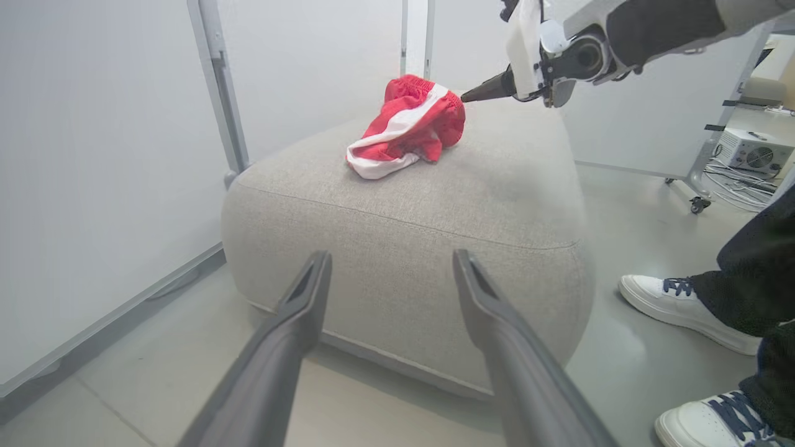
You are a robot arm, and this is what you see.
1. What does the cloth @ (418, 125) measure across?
4.0 inches
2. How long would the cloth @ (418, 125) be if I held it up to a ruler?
6.0 inches
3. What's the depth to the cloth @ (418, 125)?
15.7 inches
